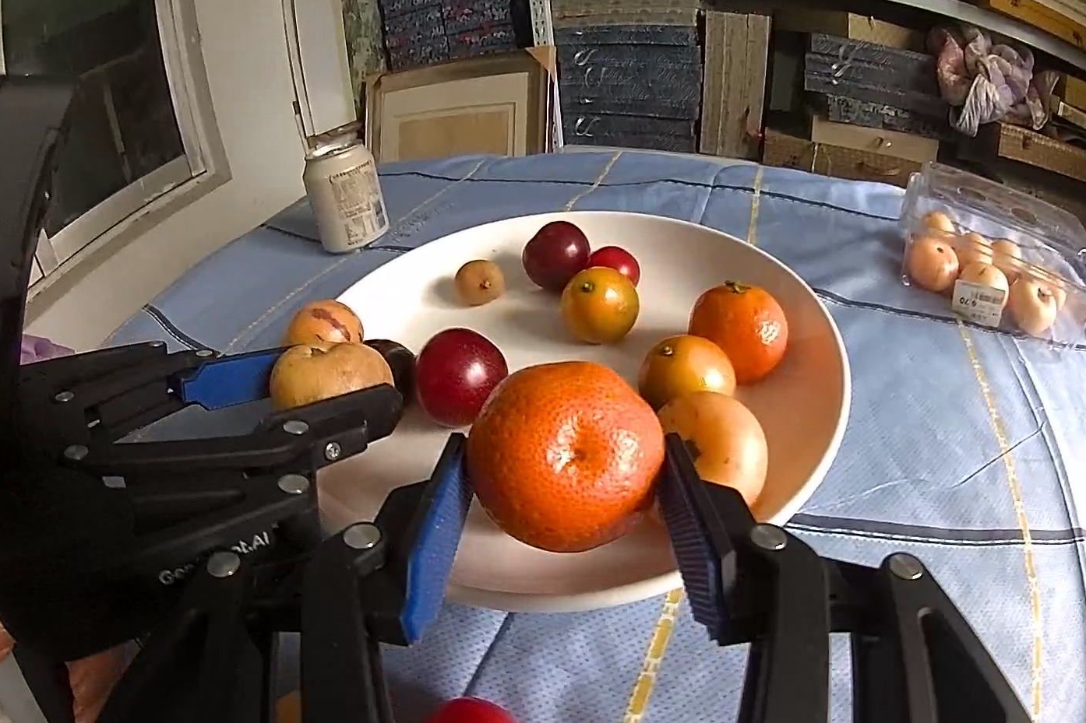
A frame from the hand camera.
Operator: check: width of the mandarin at 563,448 < 90 millimetres? (Y/N)
Robot: Y
Operator: Distance, the white plate at 407,301 to the tan round fruit at 308,374? I need it in millimeters.
Robot: 142 millimetres
Operator: Depth of the white plate from the viewer? I need it in millimeters.
Robot: 282 millimetres
